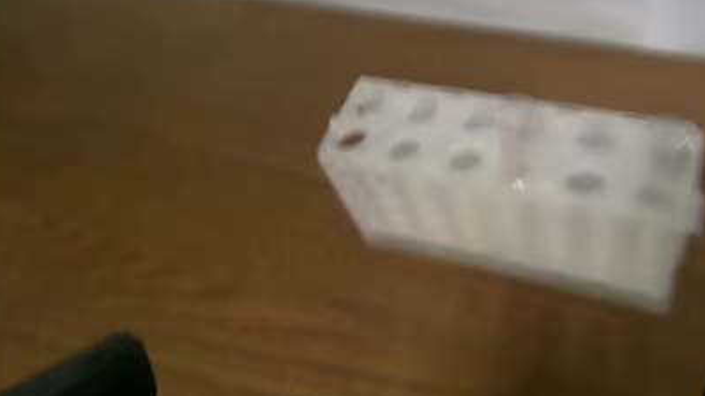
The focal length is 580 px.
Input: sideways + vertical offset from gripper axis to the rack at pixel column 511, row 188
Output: right by 3.5 centimeters / down by 5.1 centimeters
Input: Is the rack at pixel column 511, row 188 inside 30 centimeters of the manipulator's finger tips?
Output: yep
